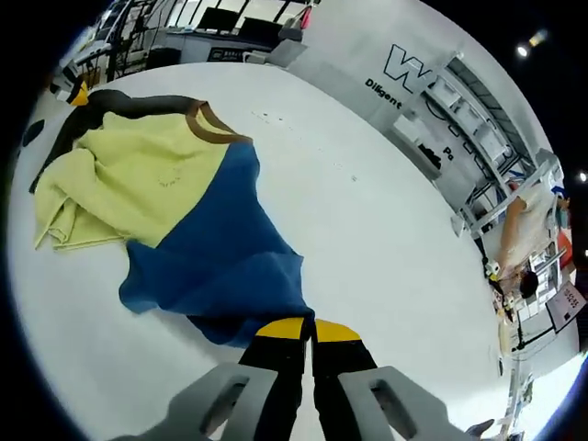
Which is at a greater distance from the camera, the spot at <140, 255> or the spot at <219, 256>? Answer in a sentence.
For the spot at <140, 255> versus the spot at <219, 256>, the deeper object is the spot at <219, 256>.
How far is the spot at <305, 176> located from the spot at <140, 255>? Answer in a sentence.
The estimated distance from the spot at <140, 255> to the spot at <305, 176> is 9.6 inches.
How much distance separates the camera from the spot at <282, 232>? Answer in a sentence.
The z-distance from the camera to the spot at <282, 232> is 8.4 inches.
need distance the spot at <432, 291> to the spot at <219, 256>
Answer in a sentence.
The spot at <432, 291> and the spot at <219, 256> are 14.1 inches apart.
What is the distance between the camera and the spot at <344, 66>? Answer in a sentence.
Relative to the camera, the spot at <344, 66> sits at a depth of 67.8 inches.
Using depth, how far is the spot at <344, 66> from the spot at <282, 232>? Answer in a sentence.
In the real scene, the spot at <344, 66> and the spot at <282, 232> are separated by 101.5 inches, point to point.
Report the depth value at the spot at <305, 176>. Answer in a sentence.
Relative to the camera, the spot at <305, 176> sits at a depth of 11.4 inches.
